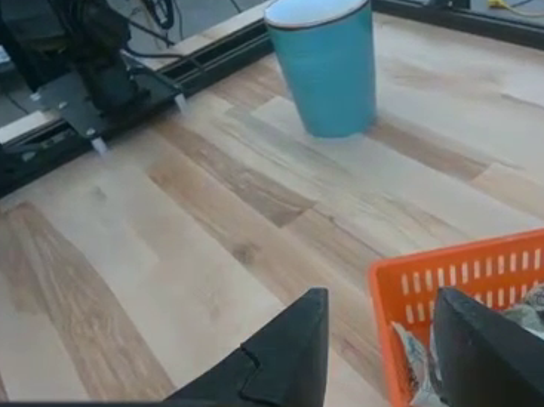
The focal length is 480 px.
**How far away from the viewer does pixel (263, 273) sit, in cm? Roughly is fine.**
I'd estimate 37 centimetres.

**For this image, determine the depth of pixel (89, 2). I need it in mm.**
It's roughly 514 millimetres from the lens.

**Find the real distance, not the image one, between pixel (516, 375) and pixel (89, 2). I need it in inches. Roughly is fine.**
Somewhere around 22 inches.

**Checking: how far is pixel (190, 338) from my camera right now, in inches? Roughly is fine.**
The depth is 13 inches.

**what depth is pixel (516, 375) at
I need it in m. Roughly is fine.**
Roughly 0.06 metres from the viewpoint.

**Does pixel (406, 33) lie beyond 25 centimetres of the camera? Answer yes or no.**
Yes

